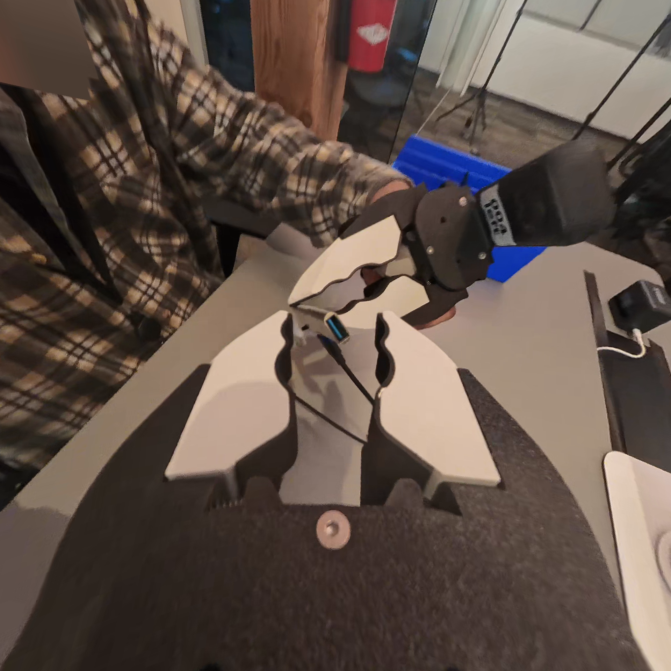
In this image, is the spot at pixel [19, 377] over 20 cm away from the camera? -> Yes
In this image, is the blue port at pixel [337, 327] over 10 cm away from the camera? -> Yes
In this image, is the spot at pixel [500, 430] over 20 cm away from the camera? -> No
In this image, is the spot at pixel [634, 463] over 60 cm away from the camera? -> No
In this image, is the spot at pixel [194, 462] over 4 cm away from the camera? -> Yes
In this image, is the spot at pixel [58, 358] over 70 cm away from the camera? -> No
